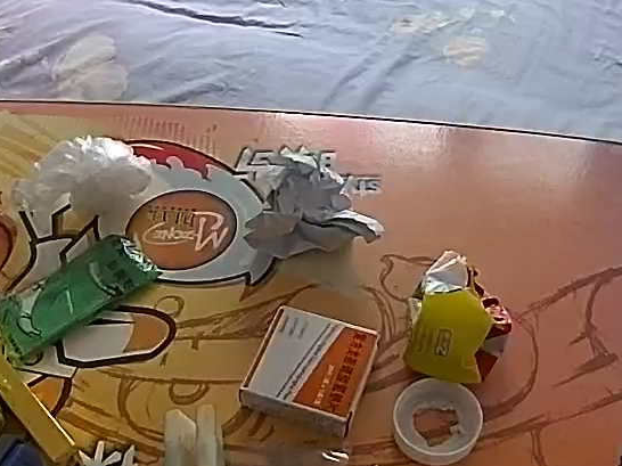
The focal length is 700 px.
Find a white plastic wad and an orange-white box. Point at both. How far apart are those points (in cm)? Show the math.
White plastic wad: pixel (86, 173), depth ≈ 37.4 cm
Orange-white box: pixel (312, 373), depth ≈ 30.9 cm
Gap in the image plane ≈ 16.2 cm
Depth gap = 37.4 − 30.9 = 6.5 cm
Straight-line distance = √(gap in the image plane² + depth gap²) = √(16.2² + 6.5²) = 17.5 cm
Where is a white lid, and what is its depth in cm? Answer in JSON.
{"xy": [435, 418], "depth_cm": 31.2}
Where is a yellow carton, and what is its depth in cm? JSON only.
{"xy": [449, 332], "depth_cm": 30.8}
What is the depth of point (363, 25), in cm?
98.2
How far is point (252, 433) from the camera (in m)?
0.307
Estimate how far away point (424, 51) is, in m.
0.944
